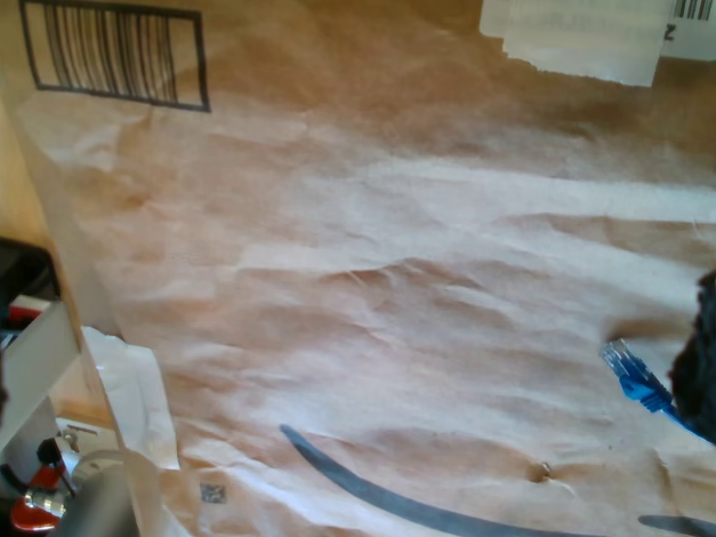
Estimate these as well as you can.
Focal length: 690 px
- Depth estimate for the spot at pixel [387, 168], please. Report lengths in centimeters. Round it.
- Estimated at 27 cm.
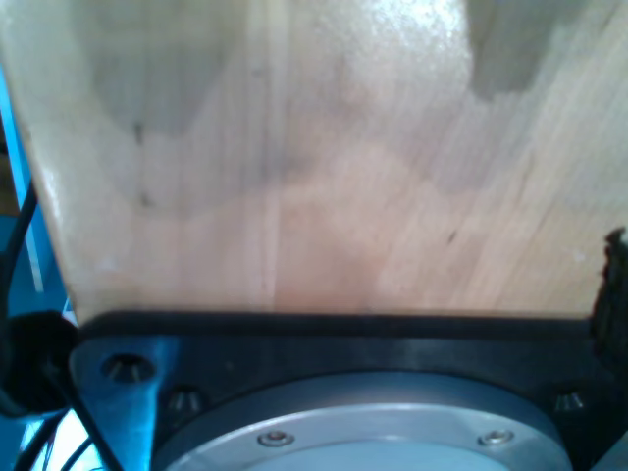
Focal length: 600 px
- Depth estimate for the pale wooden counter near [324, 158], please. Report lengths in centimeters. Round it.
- Estimated at 11 cm.
